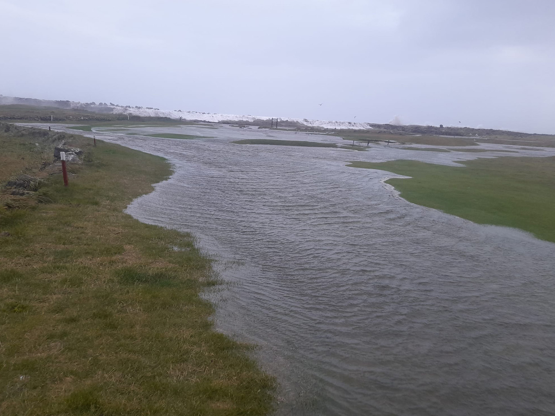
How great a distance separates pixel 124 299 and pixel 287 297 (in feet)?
14.1

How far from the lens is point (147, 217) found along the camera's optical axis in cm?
1713

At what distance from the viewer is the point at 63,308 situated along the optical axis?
8099 mm

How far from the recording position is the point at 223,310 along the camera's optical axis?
947cm

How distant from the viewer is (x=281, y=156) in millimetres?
48657

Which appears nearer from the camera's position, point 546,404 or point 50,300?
point 546,404

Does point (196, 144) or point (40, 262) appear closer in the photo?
point (40, 262)

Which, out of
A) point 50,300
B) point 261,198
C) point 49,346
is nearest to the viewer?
point 49,346

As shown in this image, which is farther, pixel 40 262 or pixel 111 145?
pixel 111 145

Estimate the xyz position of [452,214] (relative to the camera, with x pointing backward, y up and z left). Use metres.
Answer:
(-20.01, -0.36, -9.47)

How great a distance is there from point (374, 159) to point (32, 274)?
44358 millimetres

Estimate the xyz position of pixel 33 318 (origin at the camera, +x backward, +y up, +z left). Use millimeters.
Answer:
(-7512, -2261, 4986)

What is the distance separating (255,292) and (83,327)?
4.60m

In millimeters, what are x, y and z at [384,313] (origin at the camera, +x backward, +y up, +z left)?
(-9839, -2832, -2856)

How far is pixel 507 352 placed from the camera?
8.49m

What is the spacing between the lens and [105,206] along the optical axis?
17177mm

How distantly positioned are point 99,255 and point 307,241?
773 centimetres

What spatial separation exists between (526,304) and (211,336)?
907 centimetres

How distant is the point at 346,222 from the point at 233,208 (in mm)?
6072

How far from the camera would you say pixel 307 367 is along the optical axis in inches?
292

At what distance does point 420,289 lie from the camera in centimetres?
1137

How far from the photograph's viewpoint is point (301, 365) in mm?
7488

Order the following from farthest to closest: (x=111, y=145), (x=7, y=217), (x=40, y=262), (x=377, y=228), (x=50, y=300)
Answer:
1. (x=111, y=145)
2. (x=377, y=228)
3. (x=7, y=217)
4. (x=40, y=262)
5. (x=50, y=300)
